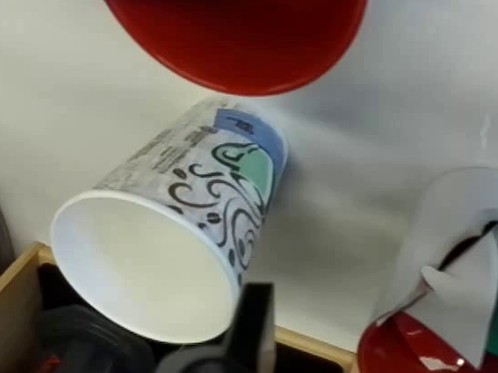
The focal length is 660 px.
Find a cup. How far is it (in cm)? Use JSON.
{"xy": [158, 233], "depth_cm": 28.2}
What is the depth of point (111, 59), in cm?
36.7
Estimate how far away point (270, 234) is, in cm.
41.5
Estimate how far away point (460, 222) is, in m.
0.304
